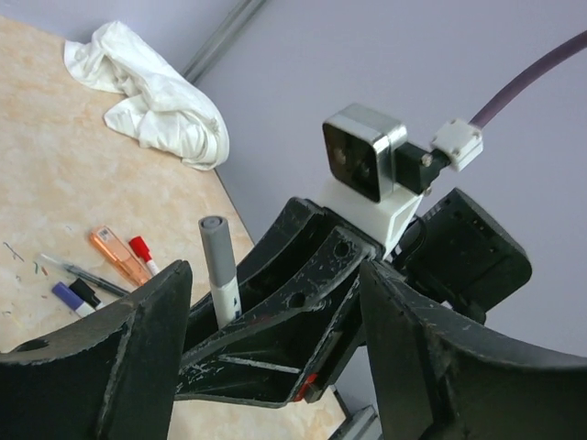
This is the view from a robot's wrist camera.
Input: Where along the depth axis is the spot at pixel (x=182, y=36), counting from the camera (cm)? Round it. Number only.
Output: 75
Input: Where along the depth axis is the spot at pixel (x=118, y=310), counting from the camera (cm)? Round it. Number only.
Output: 9
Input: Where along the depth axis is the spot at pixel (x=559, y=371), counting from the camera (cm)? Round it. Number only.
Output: 4
